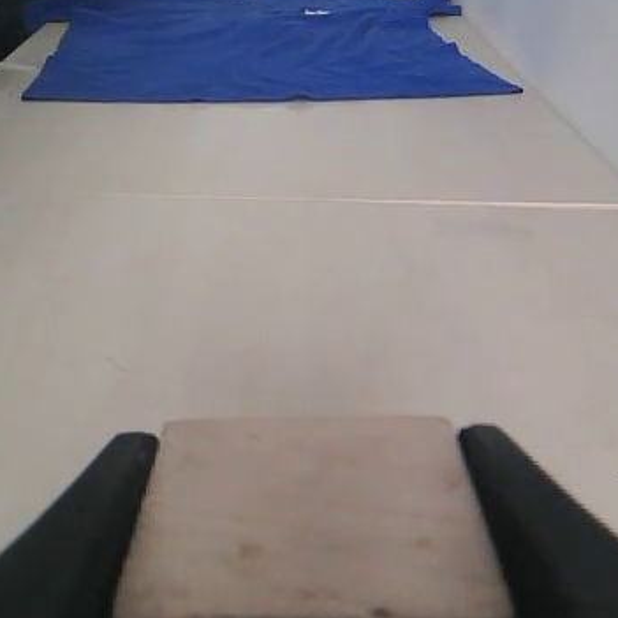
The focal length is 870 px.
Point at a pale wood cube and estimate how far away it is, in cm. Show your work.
Pixel: (312, 569)
Edge pixels: (127, 564), (497, 564)
Apparent size = 497 - 127 = 370 px
Real size ≈ 3.7 cm
Distance = focal length × real size / apparent size = 870 × 3.7 / 370 = 8.7 cm
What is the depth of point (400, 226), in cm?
72.9
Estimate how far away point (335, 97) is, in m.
1.059
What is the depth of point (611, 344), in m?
0.578
